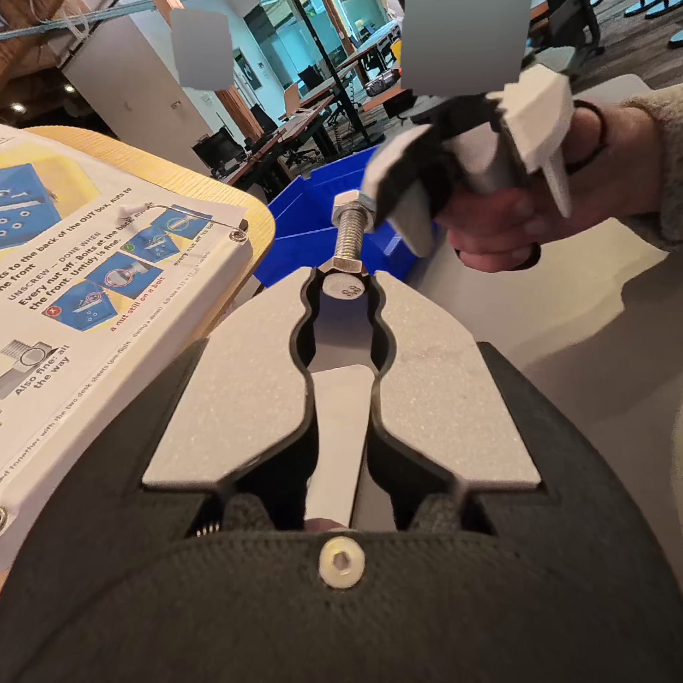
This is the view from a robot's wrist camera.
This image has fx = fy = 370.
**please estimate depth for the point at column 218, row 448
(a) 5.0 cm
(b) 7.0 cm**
(b) 7.0 cm

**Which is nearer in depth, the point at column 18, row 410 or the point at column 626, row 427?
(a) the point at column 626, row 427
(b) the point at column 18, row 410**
(b) the point at column 18, row 410

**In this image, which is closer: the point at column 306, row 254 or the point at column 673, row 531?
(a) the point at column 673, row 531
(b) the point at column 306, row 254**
(a) the point at column 673, row 531

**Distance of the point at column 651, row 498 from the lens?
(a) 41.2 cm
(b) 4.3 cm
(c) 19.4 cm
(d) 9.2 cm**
(c) 19.4 cm

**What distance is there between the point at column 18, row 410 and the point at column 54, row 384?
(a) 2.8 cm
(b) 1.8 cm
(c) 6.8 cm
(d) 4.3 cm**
(b) 1.8 cm

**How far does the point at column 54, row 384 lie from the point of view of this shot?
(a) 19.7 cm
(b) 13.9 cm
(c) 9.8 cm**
(a) 19.7 cm

